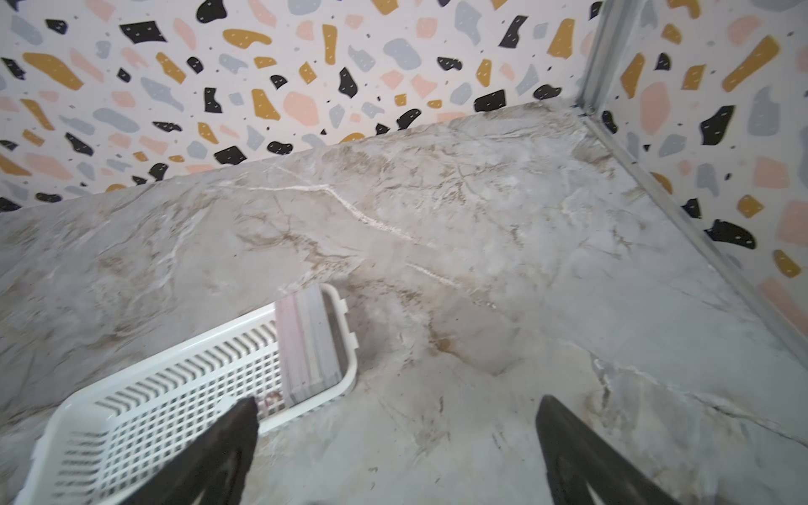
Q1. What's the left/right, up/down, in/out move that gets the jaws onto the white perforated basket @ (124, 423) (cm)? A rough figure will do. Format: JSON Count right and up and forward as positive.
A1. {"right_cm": -27, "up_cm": -18, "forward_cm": 11}

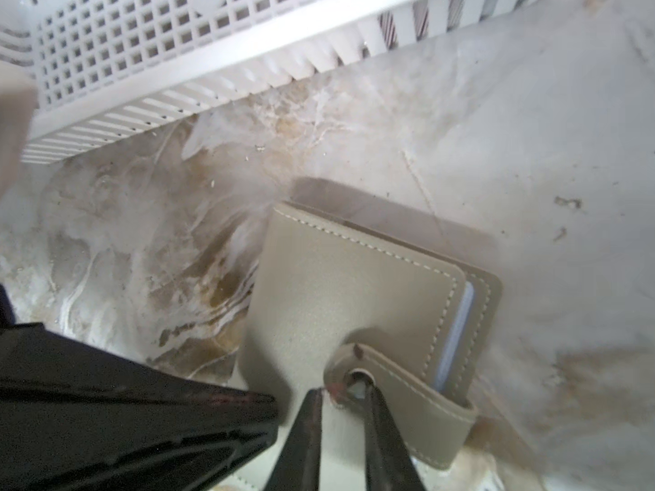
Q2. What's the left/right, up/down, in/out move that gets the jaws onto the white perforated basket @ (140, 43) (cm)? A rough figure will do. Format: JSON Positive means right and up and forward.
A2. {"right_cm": -10, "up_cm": 10, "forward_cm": 10}

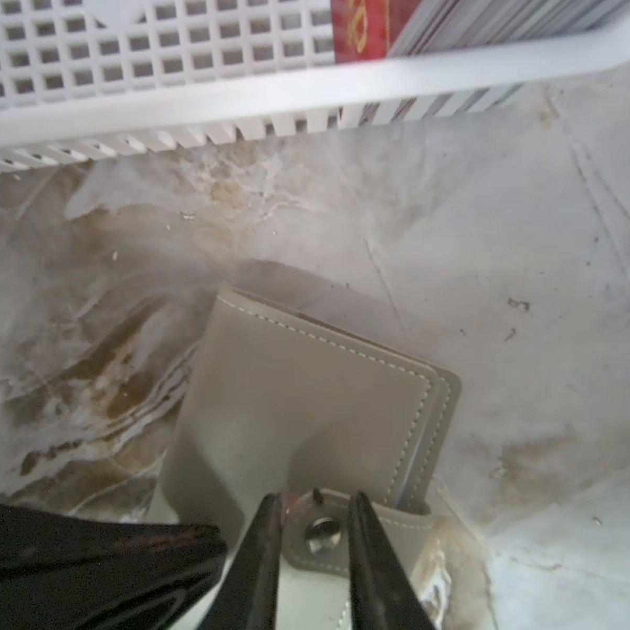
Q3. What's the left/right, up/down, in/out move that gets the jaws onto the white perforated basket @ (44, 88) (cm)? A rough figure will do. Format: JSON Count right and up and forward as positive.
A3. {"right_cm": -9, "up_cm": 10, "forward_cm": 7}

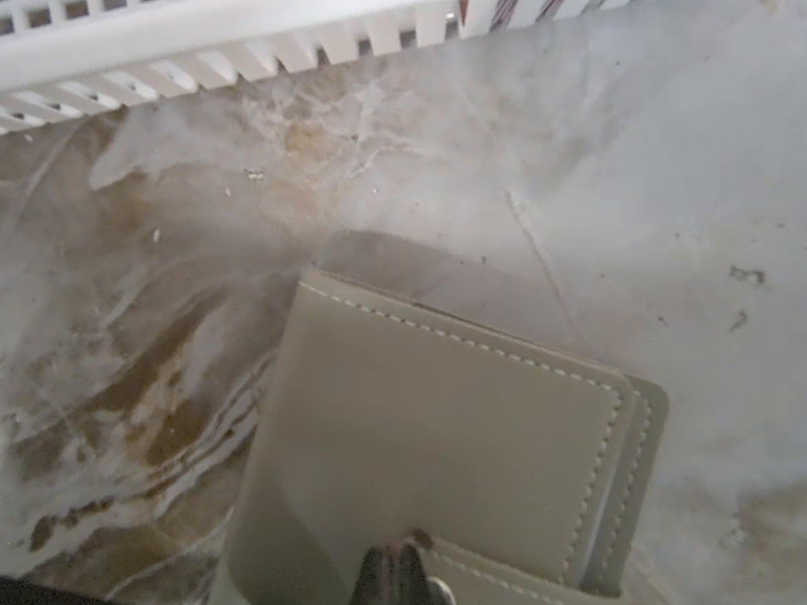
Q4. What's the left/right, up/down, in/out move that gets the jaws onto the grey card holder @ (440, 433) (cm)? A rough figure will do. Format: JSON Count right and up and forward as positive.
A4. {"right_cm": 1, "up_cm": 2, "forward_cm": 2}

